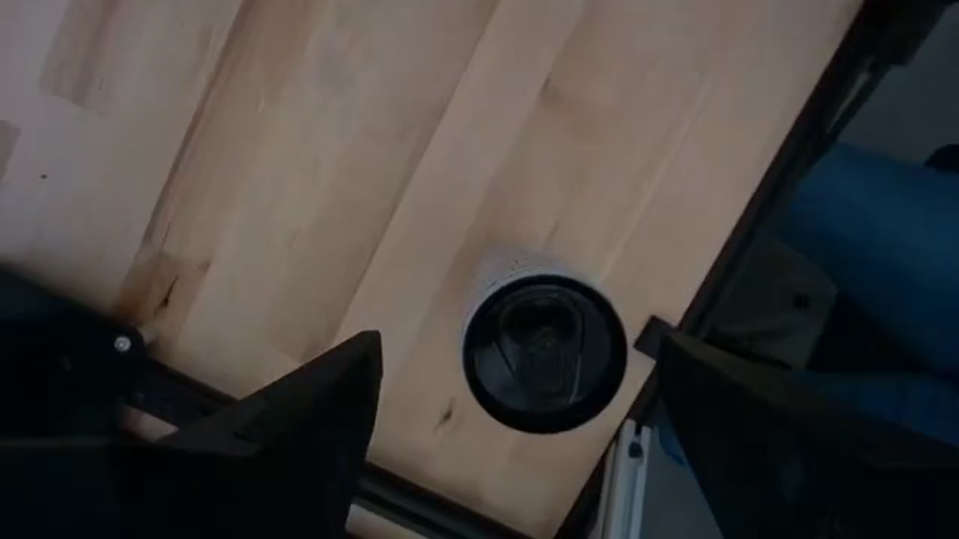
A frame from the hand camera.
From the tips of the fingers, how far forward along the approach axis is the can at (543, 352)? 5.1 centimetres
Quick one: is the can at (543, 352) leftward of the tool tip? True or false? False
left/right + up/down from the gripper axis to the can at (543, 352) 1.1 centimetres to the right; 2.7 centimetres down
